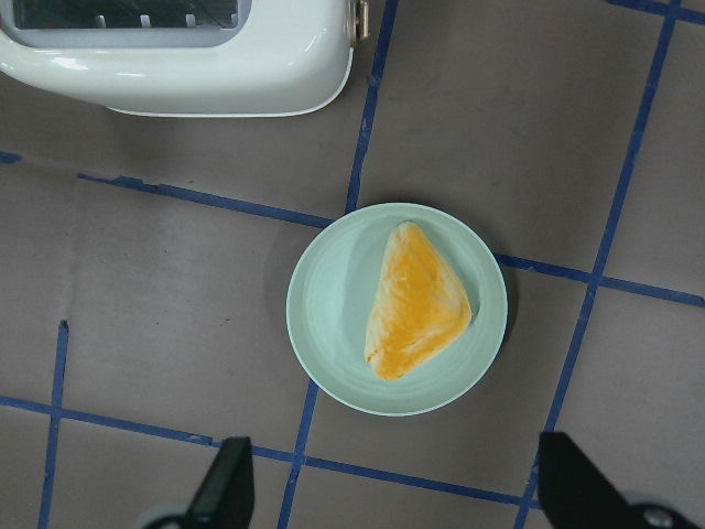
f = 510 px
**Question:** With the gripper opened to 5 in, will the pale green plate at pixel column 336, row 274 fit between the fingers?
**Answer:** nope

